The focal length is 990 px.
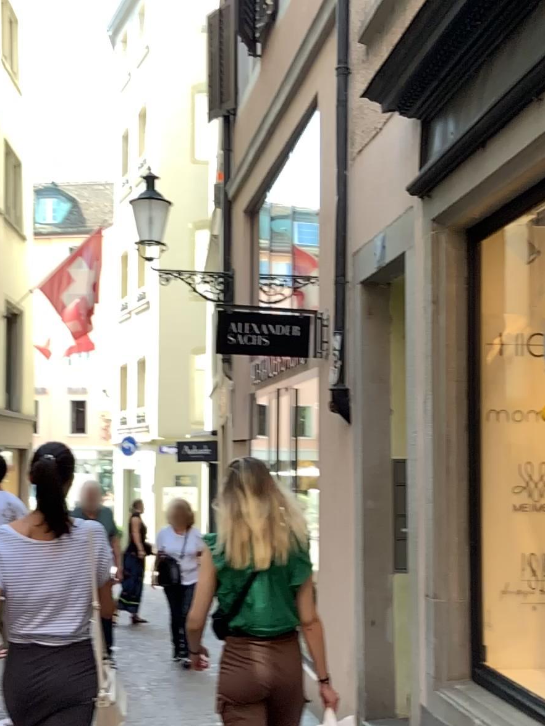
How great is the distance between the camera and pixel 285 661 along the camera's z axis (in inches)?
139

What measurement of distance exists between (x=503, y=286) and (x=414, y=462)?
0.89m

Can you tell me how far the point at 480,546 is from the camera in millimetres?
4507

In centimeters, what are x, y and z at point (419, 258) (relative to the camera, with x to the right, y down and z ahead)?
(66, -46, 448)

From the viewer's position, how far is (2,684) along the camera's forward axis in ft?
11.0

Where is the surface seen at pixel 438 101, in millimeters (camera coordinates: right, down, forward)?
(686, -1075, 4167)

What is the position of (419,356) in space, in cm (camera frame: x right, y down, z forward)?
(67, -3, 448)

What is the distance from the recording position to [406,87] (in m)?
4.23

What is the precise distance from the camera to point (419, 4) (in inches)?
150

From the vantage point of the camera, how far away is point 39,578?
10.8 ft

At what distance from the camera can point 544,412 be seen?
415 cm

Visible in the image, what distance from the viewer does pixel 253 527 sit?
3.50m

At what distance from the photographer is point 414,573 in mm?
4469
